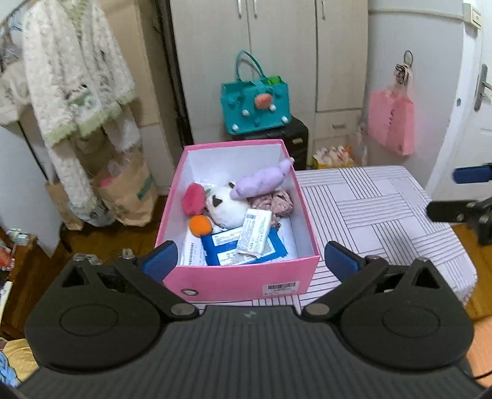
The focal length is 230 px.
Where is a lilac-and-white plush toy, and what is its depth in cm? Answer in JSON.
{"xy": [265, 180], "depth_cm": 38.1}
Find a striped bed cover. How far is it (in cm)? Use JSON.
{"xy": [371, 209], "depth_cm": 44.2}
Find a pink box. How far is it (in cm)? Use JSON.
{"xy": [216, 162], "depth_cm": 48.7}
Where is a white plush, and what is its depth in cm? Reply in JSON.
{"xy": [228, 212], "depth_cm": 39.5}
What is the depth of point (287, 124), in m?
1.053
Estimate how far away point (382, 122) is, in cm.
99.6
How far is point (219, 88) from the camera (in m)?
1.027
